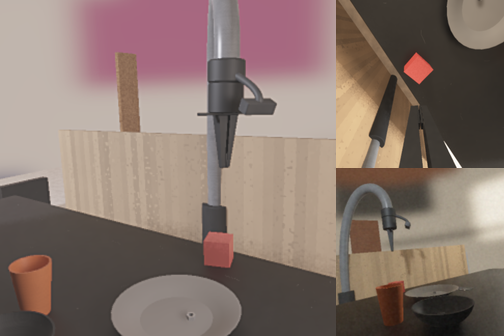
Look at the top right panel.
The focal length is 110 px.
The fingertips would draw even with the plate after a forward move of 20.3 cm.
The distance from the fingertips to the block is 15.1 cm.
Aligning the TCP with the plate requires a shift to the right.
